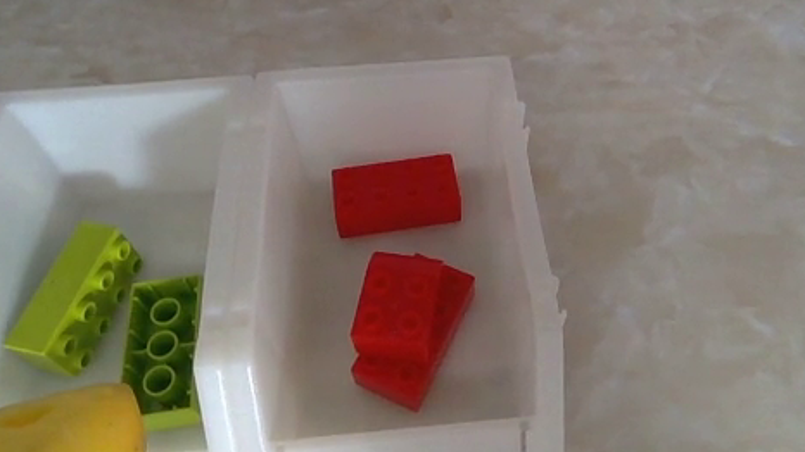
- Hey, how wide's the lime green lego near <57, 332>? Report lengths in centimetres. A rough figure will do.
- Around 3 centimetres, I'd say.
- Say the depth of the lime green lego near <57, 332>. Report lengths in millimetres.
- I'd estimate 289 millimetres.
